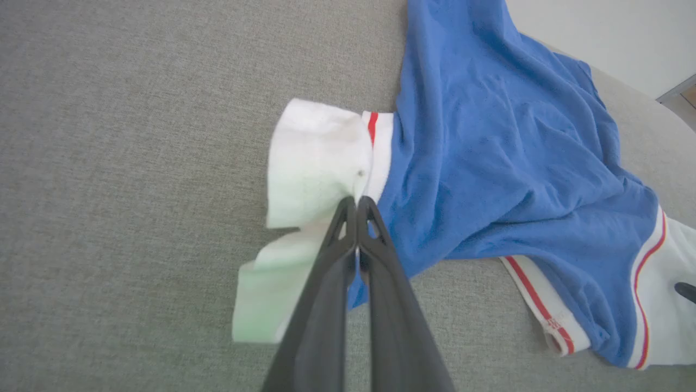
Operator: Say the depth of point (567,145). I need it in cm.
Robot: I'd say 22.5 centimetres.
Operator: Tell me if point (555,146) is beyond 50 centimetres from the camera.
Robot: No.
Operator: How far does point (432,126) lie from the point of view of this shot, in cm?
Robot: 16.4 centimetres from the camera.
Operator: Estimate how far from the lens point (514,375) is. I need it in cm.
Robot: The depth is 15.3 centimetres.
